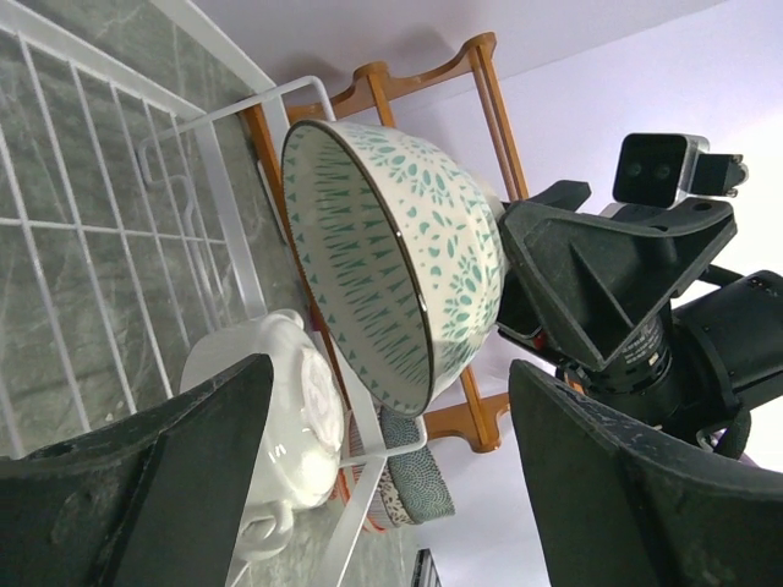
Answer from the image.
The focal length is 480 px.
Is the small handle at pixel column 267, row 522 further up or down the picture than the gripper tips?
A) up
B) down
B) down
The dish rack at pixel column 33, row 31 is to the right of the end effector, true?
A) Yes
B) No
B) No
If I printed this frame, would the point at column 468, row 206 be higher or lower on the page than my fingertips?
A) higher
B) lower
A) higher
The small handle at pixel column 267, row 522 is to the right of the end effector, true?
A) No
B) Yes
A) No
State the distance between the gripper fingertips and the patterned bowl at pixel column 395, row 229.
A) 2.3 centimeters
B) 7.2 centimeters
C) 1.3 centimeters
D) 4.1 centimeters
D) 4.1 centimeters
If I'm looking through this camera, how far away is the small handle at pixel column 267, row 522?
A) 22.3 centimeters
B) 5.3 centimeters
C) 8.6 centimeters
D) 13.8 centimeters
A) 22.3 centimeters
